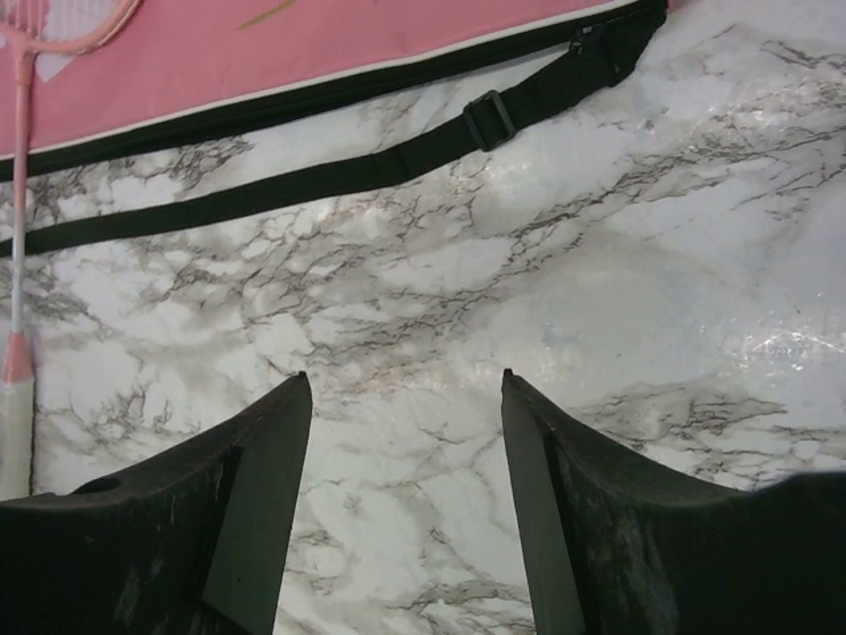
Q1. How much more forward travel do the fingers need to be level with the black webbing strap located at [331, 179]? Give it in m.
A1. About 0.164 m along the axis.

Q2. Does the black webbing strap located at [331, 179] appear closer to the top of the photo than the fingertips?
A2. Yes.

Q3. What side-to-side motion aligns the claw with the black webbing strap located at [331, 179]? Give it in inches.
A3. 1.8 in left, roughly.

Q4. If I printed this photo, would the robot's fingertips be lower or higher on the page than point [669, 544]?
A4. The robot's fingertips are higher in the photo.

